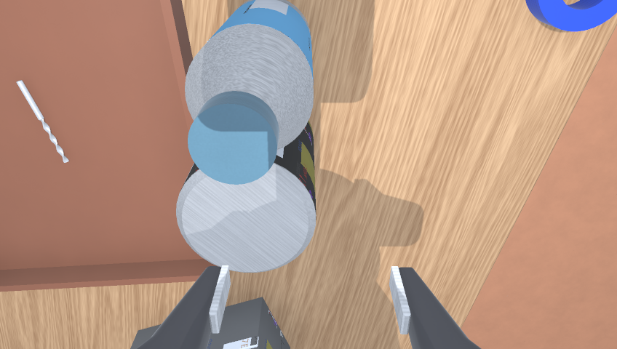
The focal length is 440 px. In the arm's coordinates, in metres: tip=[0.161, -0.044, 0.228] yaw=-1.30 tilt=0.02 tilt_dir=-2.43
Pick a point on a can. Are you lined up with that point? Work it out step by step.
Can: pixel (253, 212)
Going straight down, the gripper lands at: (308, 92)
Error right in the picture ≈ -0.029 m
Error up in the picture ≈ -0.028 m
Picture right, in the arm's axes = (cos(yaw), sin(yaw)) = (cos(-1.30), sin(-1.30)) = (0.267, -0.964)
Picture up, in the arm's axes = (-sin(yaw), cos(yaw)) = (0.964, 0.267)
Move = error right · picture right + error up · picture up = -0.029 · (0.267, -0.964) + (-0.028) · (0.964, 0.267) = (-0.035, 0.020) m
New position = tip + move = (0.161, -0.044) + (-0.035, 0.020) = (0.126, -0.024) m
Length of the move = √((-0.035)² + 0.020²) = 0.040 m
Lined up (within 0.02 m)? 0.040 ≥ 0.02, so no
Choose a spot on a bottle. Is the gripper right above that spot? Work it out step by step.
Bottle: pixel (250, 82)
Going straight down, the gripper lands at: (308, 92)
Error right in the picture ≈ -0.022 m
Error up in the picture ≈ 0.050 m
Picture right, in the arm's axes = (cos(yaw), sin(yaw)) = (cos(-1.30), sin(-1.30)) = (0.267, -0.964)
Picture up, in the arm's axes = (-sin(yaw), cos(yaw)) = (0.964, 0.267)
Move = error right · picture right + error up · picture up = -0.022 · (0.267, -0.964) + 0.050 · (0.964, 0.267) = (0.042, 0.035) m
New position = tip + move = (0.161, -0.044) + (0.042, 0.035) = (0.203, -0.009) m
Length of the move = √(0.042² + 0.035²) = 0.055 m
Lined up (within 0.02 m)? 0.055 ≥ 0.02, so no
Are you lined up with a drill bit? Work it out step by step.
Drill bit: pixel (41, 118)
Going straight down, the gripper lands at: (308, 92)
Error right in the picture ≈ -0.189 m
Error up in the picture ≈ -0.018 m
Picture right, in the arm's axes = (cos(yaw), sin(yaw)) = (cos(-1.30), sin(-1.30)) = (0.267, -0.964)
Picture up, in the arm's axes = (-sin(yaw), cos(yaw)) = (0.964, 0.267)
Move = error right · picture right + error up · picture up = -0.189 · (0.267, -0.964) + (-0.018) · (0.964, 0.267) = (-0.068, 0.177) m
New position = tip + move = (0.161, -0.044) + (-0.068, 0.177) = (0.093, 0.133) m
Length of the move = √((-0.068)² + 0.177²) = 0.190 m
Lined up (within 0.02 m)? 0.190 ≥ 0.02, so no
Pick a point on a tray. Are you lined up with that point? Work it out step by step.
Tray: pixel (104, 139)
Going straight down, the gripper lands at: (308, 92)
Error right in the picture ≈ -0.150 m
Error up in the picture ≈ -0.035 m
Picture right, in the arm's axes = (cos(yaw), sin(yaw)) = (cos(-1.30), sin(-1.30)) = (0.267, -0.964)
Picture up, in the arm's axes = (-sin(yaw), cos(yaw)) = (0.964, 0.267)
Move = error right · picture right + error up · picture up = -0.150 · (0.267, -0.964) + (-0.035) · (0.964, 0.267) = (-0.074, 0.135) m
New position = tip + move = (0.161, -0.044) + (-0.074, 0.135) = (0.087, 0.091) m
Length of the move = √((-0.074)² + 0.135²) = 0.154 m
Lined up (within 0.02 m)? 0.154 ≥ 0.02, so no
